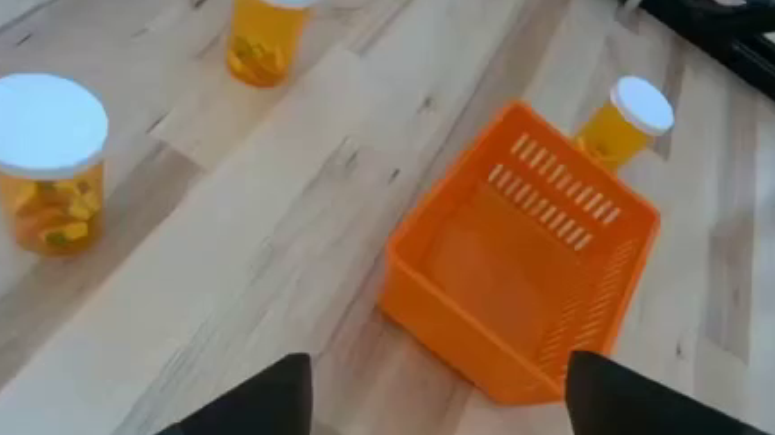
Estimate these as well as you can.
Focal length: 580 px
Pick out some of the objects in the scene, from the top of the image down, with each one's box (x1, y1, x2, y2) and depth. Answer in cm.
1. orange pill bottle: [575, 77, 675, 170], 36.4 cm
2. orange plastic basket: [379, 104, 659, 405], 36.2 cm

